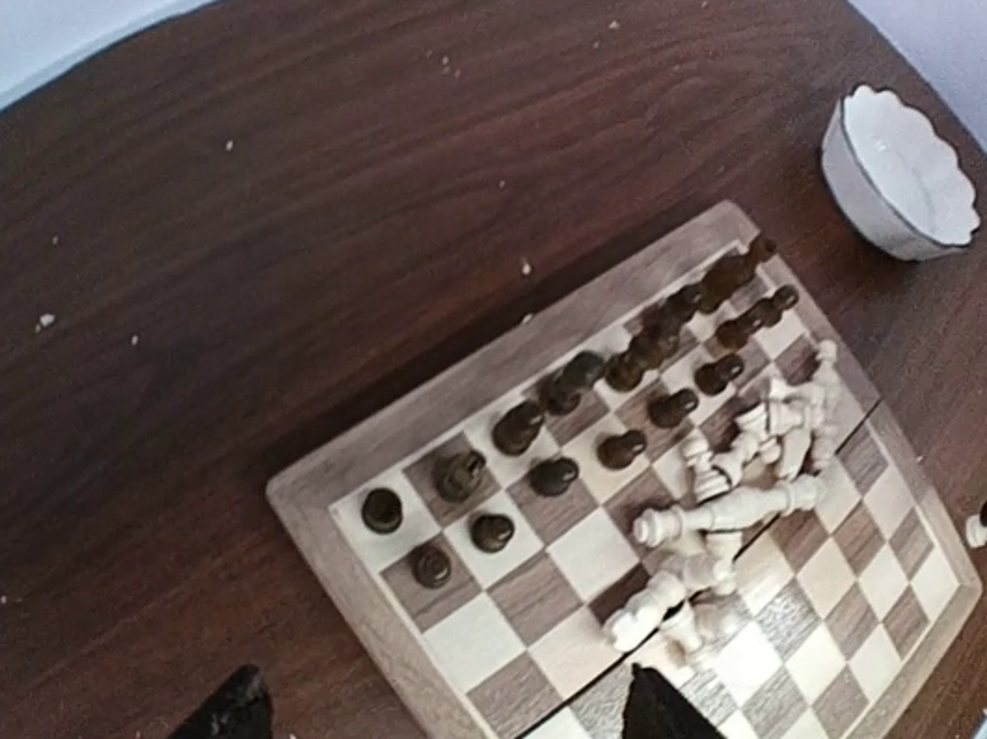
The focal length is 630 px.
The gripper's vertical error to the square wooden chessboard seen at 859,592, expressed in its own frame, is 4.6 in down.
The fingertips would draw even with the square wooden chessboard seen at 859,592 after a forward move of 5.0 in.
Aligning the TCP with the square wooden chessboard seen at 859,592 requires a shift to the right.
